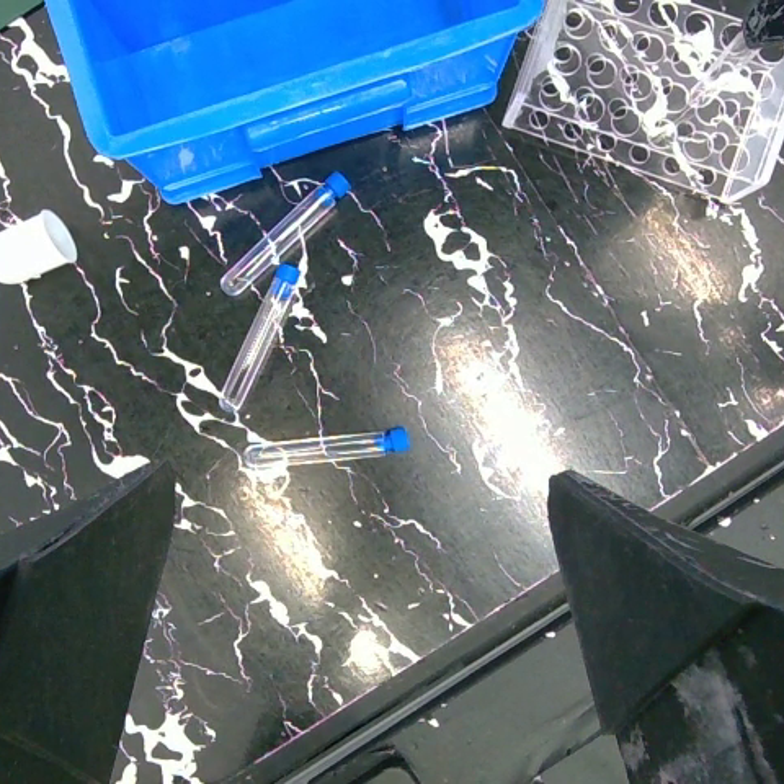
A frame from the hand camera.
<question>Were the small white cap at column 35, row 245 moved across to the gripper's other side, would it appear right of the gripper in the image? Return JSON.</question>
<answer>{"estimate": "yes"}</answer>
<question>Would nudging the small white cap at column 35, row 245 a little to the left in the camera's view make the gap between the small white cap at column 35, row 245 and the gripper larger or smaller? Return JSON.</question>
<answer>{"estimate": "larger"}</answer>
